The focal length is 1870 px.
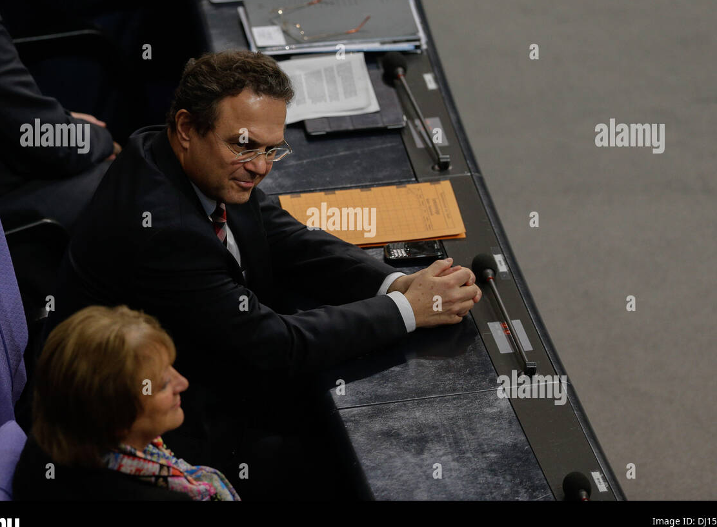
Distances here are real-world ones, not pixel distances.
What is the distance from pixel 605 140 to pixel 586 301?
49.9 inches

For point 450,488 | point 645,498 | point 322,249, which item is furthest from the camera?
point 645,498

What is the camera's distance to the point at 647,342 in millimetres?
5897

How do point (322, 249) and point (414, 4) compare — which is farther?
point (414, 4)

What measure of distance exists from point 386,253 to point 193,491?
4.08 ft

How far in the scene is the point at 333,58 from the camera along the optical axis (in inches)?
212

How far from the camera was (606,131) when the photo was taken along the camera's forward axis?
742 cm

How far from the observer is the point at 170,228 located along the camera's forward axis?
11.9 feet

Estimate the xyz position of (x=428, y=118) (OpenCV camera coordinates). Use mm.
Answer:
(189, -393, 5074)

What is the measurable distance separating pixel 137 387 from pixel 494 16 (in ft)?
19.6

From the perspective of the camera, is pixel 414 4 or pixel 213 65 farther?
pixel 414 4

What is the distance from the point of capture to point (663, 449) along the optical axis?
208 inches

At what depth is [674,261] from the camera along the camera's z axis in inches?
253

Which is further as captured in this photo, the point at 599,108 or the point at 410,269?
the point at 599,108

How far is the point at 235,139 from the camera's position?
3699mm

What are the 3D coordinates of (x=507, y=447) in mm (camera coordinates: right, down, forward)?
(280, 345, 3523)

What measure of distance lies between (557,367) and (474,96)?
157 inches

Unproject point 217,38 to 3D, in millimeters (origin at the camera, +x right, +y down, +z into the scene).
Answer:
(-422, -673, 5586)

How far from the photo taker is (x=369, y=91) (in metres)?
5.20

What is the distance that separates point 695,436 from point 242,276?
76.5 inches

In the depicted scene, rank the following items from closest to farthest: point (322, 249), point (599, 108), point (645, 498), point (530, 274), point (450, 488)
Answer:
point (450, 488), point (322, 249), point (645, 498), point (530, 274), point (599, 108)

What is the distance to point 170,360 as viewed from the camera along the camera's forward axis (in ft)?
9.82
